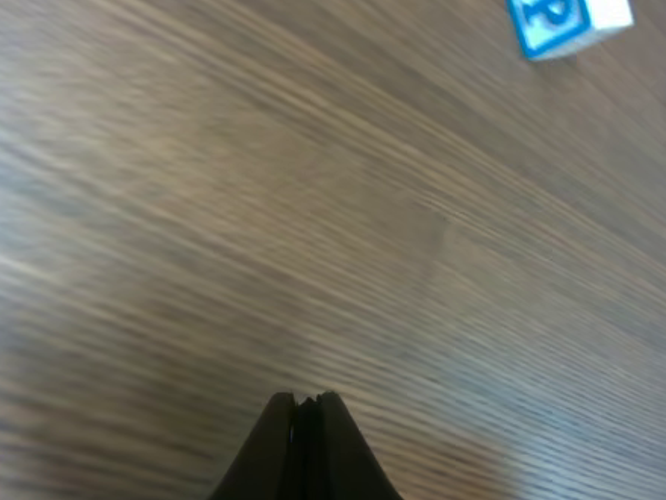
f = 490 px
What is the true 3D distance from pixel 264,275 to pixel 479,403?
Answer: 0.088 metres
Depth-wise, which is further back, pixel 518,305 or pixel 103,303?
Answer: Pixel 518,305
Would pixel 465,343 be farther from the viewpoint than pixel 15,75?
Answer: Yes
